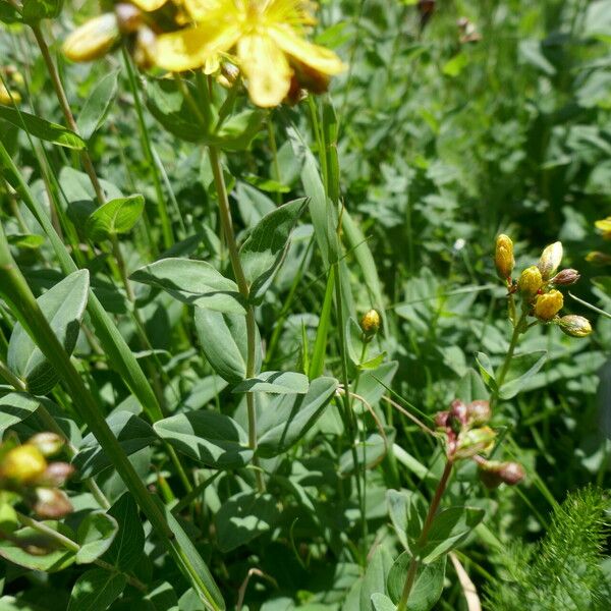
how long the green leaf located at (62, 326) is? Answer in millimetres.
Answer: about 28 mm
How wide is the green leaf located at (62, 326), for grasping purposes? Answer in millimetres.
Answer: about 14 mm
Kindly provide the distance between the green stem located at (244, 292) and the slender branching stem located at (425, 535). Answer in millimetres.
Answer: about 67 mm
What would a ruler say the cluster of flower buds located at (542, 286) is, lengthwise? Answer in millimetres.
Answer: about 32 mm
